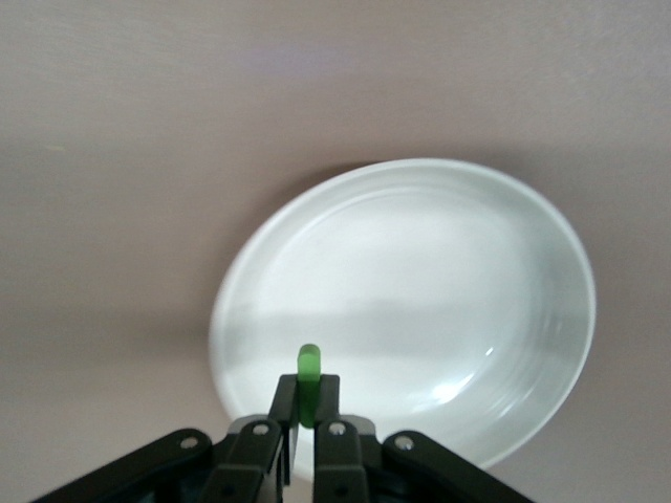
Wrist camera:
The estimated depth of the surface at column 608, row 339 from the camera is 25.2 centimetres.
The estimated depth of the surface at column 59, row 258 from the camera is 20.9 centimetres.
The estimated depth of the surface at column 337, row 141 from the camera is 19.9 centimetres.
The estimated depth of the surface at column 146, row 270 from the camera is 21.5 centimetres.
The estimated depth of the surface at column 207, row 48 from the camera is 18.1 centimetres.
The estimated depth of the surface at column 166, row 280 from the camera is 21.8 centimetres.
